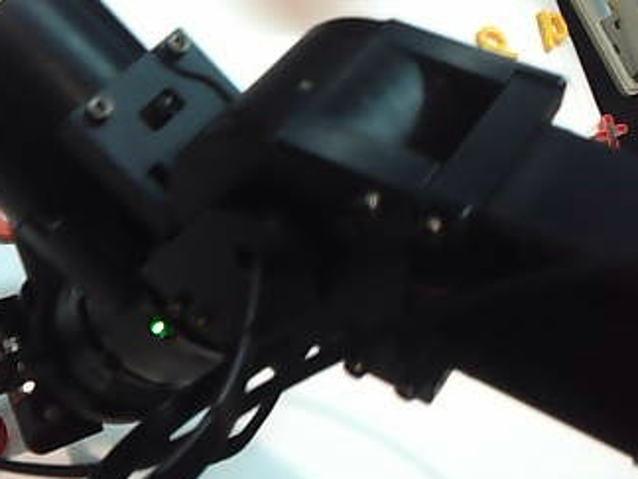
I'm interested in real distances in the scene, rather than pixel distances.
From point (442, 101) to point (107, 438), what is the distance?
29.1cm

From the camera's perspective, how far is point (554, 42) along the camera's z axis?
2.195 feet

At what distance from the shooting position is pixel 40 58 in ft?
0.701

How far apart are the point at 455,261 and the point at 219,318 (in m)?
0.055

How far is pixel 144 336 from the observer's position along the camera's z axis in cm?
24.1

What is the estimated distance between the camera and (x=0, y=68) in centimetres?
21.1

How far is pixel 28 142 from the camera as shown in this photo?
21.5 cm

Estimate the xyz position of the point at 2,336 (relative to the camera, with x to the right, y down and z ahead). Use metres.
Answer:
(-0.113, 0.035, 0.315)

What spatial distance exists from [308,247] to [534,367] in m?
0.046

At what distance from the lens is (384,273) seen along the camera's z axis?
0.159m

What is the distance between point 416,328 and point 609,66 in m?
0.575

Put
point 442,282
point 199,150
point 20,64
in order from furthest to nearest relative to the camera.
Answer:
point 20,64 → point 199,150 → point 442,282

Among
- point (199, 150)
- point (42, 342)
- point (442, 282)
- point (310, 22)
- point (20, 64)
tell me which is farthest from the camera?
point (310, 22)

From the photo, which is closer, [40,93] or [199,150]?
[199,150]

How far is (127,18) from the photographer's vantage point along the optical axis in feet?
1.644

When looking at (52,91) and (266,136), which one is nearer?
(266,136)

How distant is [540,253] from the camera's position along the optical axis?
15.4cm

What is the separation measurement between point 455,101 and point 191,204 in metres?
0.057

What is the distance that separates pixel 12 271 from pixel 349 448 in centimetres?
19.5

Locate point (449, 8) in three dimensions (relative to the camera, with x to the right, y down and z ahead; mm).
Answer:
(91, -162, 632)

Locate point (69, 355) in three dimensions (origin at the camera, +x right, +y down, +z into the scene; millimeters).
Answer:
(-83, 39, 294)

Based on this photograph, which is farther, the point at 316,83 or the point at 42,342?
the point at 42,342

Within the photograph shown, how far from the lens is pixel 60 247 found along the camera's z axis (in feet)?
0.738
